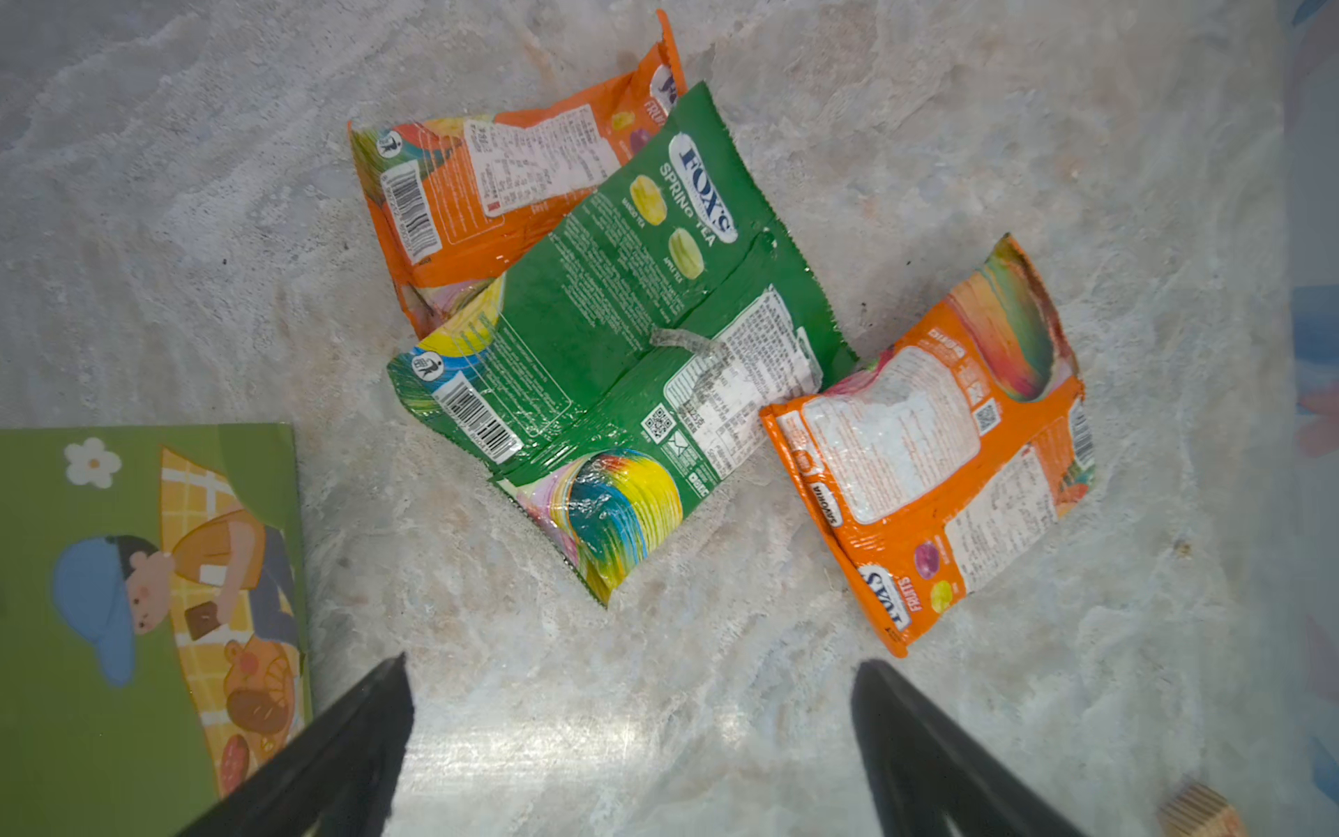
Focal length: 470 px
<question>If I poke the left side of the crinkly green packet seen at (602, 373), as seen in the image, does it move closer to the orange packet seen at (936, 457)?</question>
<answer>yes</answer>
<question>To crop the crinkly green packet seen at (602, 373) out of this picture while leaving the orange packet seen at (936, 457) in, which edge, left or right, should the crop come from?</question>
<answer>left</answer>
